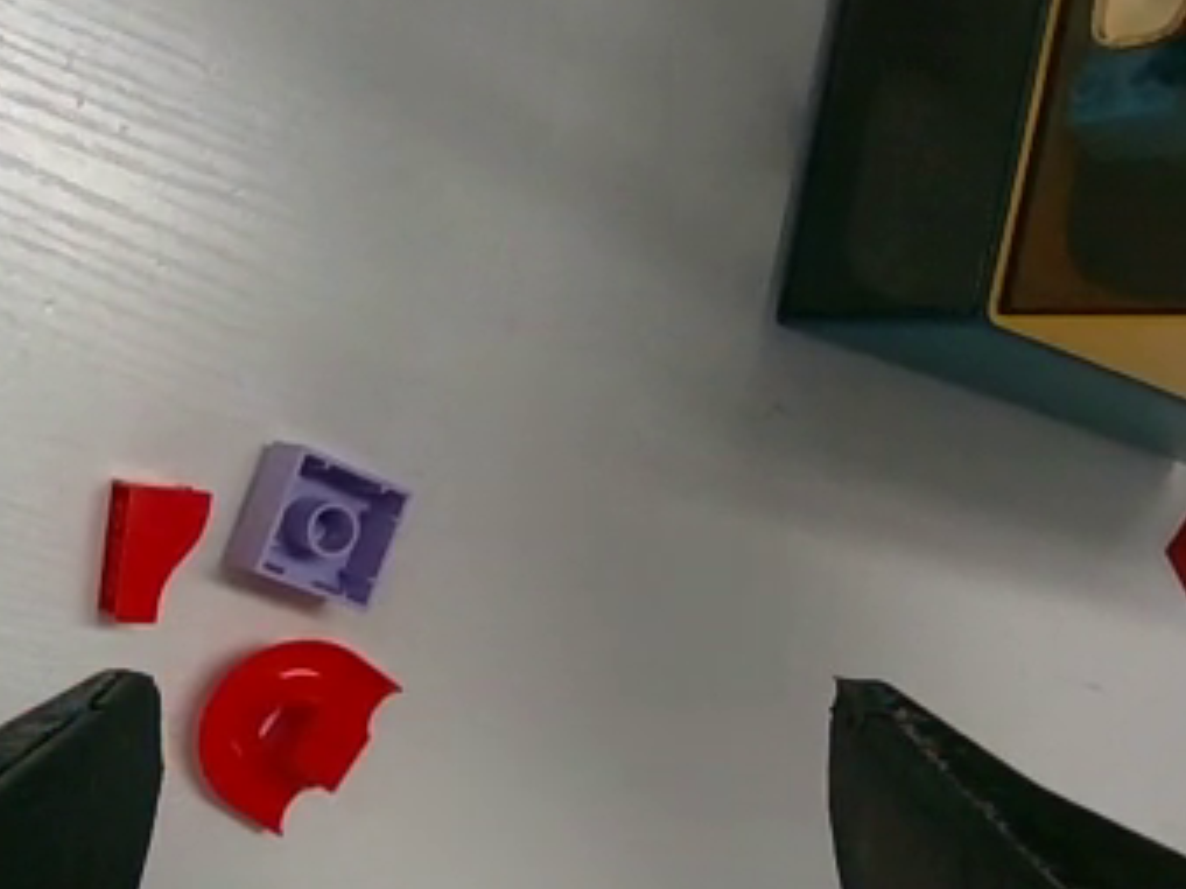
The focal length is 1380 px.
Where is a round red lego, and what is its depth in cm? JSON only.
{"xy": [288, 726], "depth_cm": 34.2}
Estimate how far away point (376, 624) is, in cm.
36.3
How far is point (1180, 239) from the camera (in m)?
0.309
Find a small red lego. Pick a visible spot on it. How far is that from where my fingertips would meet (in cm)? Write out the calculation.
Where the fingertips would meet: pixel (487, 707), depth ≈ 14.9 cm
Small red lego: pixel (148, 544), depth ≈ 31.3 cm
Ahead = object depth − fingertip depth = 31.3 − 14.9 = 16.4 cm
Right of the fingertips ≈ -8.3 cm
Down from the fingertips ≈ -1.9 cm
Total distance = √(ahead² + right² + down²) = √(16.4² + (-8.3)² + (-1.9)²) = 18.5 cm
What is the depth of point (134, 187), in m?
0.314
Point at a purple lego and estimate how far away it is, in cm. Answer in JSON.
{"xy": [316, 526], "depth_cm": 33.9}
